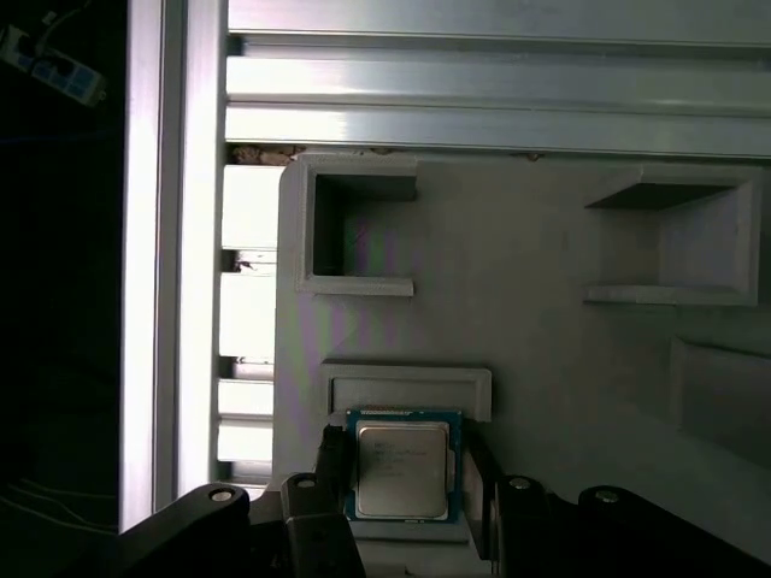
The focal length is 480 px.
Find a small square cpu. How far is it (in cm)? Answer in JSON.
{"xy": [407, 450], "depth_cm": 15.0}
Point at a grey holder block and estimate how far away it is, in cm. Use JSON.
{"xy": [349, 385], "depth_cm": 16.1}
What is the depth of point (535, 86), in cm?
17.4
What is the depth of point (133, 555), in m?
0.078
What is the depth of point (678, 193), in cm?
14.1
